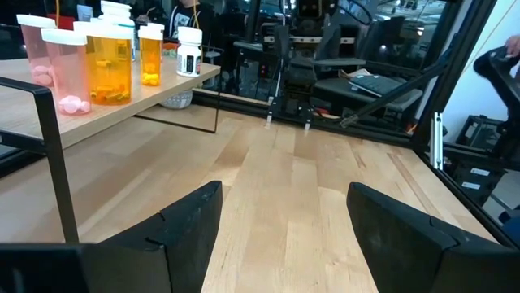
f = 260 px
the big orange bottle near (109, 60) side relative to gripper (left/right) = left
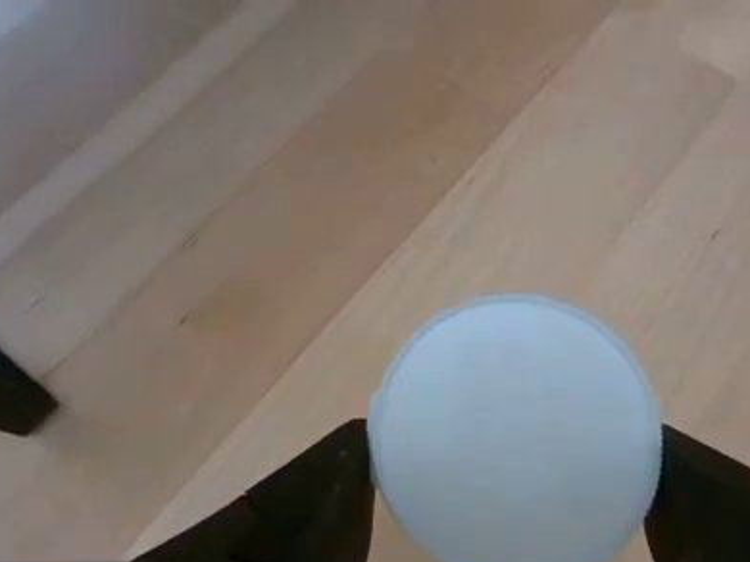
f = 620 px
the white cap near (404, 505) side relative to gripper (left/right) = left
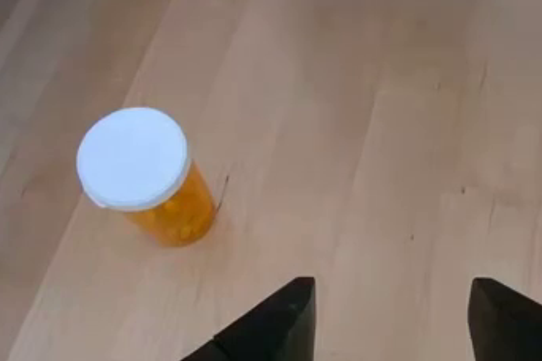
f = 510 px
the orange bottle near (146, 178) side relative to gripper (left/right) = left
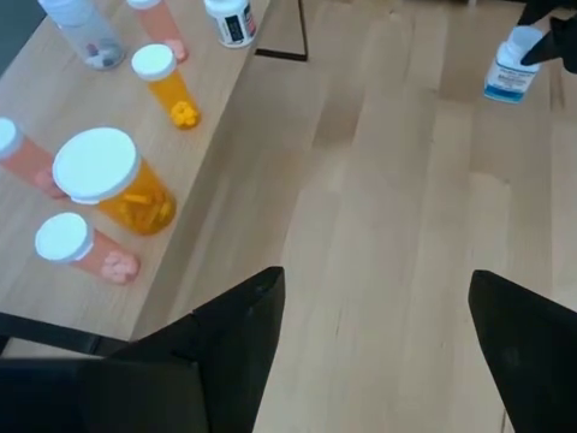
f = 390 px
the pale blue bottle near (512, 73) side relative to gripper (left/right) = right
